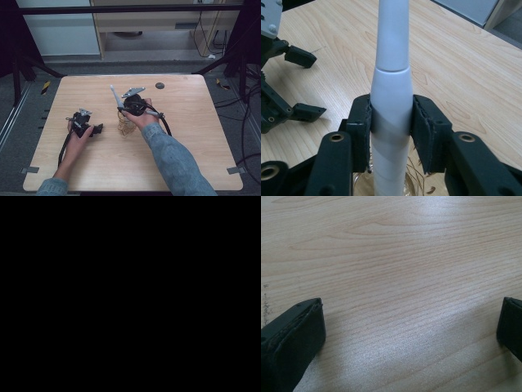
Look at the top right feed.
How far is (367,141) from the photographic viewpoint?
76mm

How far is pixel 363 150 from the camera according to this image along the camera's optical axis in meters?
0.074

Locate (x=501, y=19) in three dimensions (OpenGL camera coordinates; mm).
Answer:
(804, 576, -1358)

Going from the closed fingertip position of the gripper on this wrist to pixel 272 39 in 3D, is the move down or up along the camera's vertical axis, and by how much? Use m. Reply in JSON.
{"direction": "up", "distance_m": 0.060}

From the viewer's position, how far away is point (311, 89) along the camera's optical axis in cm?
25.1

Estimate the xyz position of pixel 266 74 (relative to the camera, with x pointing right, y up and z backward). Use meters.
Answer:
(-0.194, 0.036, -0.258)

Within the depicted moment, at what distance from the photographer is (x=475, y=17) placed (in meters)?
1.273

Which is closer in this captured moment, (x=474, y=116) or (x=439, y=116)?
(x=439, y=116)

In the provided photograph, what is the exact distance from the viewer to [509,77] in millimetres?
289

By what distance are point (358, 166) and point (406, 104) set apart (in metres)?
0.036

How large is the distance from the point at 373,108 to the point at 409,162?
0.448 ft

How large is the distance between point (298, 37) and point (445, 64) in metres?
0.266

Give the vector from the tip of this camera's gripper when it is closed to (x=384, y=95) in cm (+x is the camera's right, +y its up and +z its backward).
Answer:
(-0.3, 0.7, 3.0)

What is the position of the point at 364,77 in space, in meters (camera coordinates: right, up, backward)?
(-0.042, 0.030, -0.268)

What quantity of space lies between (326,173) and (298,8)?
41.8 cm

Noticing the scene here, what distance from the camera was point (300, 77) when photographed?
10.25 inches

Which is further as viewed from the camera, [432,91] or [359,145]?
[432,91]

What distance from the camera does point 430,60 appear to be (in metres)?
0.297

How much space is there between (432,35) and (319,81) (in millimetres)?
219

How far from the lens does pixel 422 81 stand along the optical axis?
272 mm

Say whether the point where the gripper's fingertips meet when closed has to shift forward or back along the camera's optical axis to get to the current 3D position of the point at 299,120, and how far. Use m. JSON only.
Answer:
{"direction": "forward", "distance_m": 0.088}

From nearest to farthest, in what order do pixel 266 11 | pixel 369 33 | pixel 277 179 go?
pixel 277 179
pixel 266 11
pixel 369 33

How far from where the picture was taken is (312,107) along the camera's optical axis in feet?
0.668

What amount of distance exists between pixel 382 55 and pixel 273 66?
26.7cm

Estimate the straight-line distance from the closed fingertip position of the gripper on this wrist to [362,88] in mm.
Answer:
152

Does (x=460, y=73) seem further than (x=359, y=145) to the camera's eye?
Yes

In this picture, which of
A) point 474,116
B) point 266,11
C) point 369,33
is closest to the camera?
point 266,11
